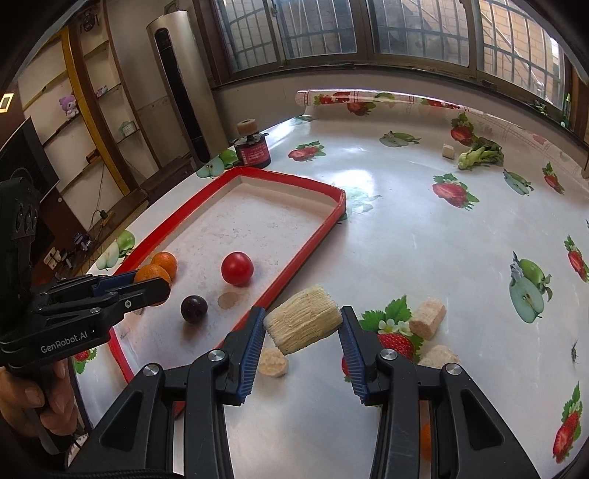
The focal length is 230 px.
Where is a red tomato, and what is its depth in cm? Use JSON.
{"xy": [237, 268], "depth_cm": 20.7}
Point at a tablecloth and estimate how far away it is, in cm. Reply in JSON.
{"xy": [423, 236], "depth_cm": 22.5}
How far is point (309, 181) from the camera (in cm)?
27.5
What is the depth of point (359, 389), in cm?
6.9
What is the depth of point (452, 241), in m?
0.212
